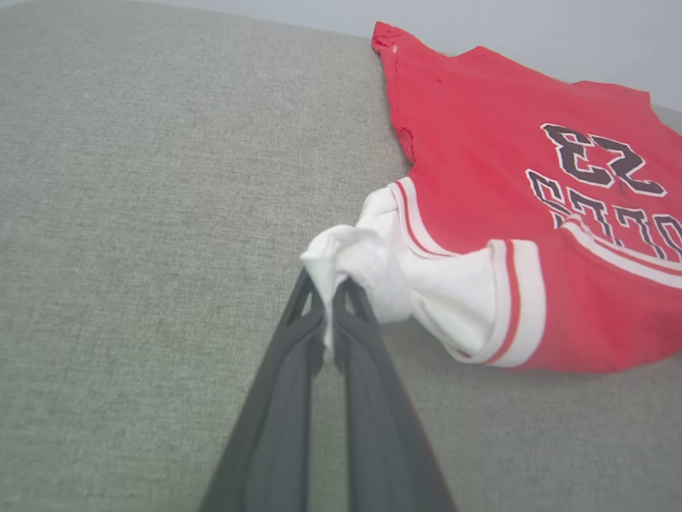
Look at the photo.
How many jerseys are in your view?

There is one jersey in view.

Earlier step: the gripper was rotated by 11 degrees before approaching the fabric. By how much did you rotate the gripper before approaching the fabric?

I rotated the gripper by 11 degrees.

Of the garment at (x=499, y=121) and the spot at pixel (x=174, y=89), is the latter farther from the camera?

no

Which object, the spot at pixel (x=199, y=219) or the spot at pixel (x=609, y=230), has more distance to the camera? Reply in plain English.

The spot at pixel (x=609, y=230) is further away.

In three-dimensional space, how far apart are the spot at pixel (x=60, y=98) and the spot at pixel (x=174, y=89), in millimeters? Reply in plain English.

I'd say 71 millimeters.

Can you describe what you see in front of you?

A red sports jersey with white trim and dark lettering lies crumpled on a plain grey-green surface. My dark gripper fingers reach in from the bottom of the view and are at a white part of the jersey.

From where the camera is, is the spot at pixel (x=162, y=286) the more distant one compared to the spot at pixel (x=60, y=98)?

no

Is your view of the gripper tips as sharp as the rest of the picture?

No, the gripper tips look blurrier than the surface and the fabric beyond them.

